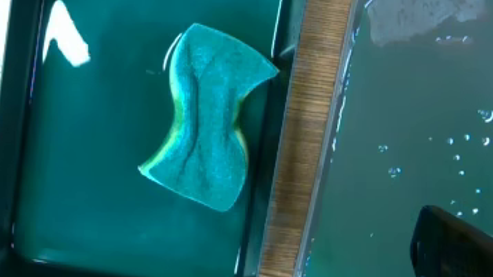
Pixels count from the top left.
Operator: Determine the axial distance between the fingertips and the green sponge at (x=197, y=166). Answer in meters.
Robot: 0.172 m
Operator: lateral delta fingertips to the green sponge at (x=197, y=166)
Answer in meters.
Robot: Right by 0.005 m
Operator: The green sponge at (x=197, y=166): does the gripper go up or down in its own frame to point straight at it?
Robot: Down
